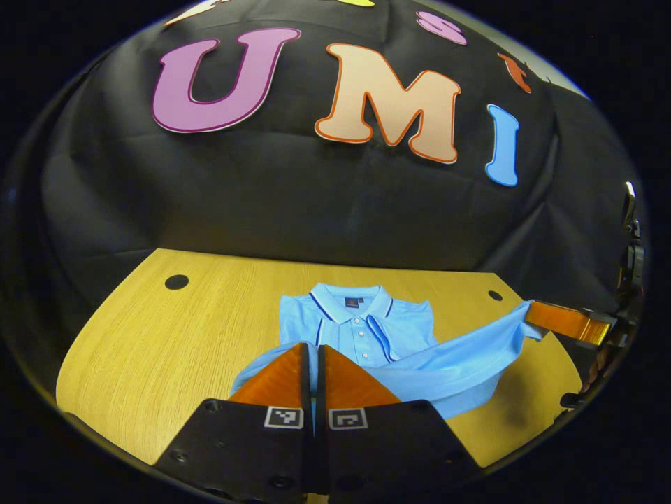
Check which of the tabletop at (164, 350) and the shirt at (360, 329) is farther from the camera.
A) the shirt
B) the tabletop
A

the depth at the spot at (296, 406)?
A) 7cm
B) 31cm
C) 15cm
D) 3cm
A

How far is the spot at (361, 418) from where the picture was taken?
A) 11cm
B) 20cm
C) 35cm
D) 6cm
D

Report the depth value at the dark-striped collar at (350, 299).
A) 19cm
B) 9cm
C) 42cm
C

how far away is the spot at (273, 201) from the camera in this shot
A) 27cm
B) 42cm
B

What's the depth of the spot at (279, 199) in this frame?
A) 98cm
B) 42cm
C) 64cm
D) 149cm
B

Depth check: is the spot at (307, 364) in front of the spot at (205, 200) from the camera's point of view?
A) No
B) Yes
B

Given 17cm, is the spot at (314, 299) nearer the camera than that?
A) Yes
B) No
B

